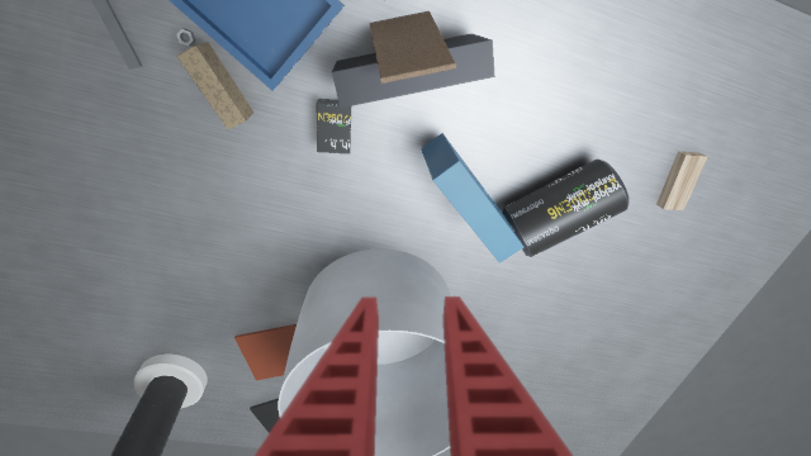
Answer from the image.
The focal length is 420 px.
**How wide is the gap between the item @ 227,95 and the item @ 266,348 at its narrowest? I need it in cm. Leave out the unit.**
27.7

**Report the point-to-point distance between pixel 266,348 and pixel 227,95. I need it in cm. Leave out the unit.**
34.9

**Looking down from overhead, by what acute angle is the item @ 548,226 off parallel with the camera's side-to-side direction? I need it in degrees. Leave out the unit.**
29

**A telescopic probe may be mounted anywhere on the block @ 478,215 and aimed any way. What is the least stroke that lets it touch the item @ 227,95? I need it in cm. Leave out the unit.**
17.8

